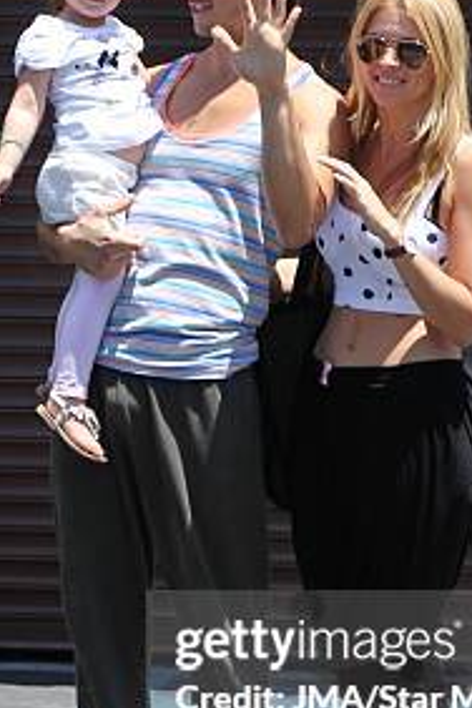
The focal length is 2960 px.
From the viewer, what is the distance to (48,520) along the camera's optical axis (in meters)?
9.25

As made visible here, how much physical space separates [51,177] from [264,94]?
56 centimetres

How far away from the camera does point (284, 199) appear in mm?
5611

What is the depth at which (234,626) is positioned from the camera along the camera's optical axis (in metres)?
5.85

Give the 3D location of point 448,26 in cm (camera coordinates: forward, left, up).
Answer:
(573, -41, 63)

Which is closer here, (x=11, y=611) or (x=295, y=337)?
(x=295, y=337)

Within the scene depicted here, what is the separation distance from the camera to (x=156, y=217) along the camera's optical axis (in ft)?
18.9

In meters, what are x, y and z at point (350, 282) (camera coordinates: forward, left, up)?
(5.78, -0.22, 0.14)

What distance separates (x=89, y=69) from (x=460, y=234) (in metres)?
0.80

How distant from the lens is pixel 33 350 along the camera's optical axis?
9211mm

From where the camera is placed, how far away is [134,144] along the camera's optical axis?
578 cm

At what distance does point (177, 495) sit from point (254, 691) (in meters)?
0.43

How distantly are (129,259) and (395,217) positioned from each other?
1.72ft

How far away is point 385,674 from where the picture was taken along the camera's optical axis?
230 inches

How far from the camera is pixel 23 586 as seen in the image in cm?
925

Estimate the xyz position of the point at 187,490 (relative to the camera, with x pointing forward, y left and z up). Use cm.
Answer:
(582, 10, -27)

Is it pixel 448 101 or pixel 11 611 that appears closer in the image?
pixel 448 101

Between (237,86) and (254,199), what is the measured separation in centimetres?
23

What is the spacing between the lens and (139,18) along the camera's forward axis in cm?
906

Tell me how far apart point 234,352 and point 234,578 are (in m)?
0.45
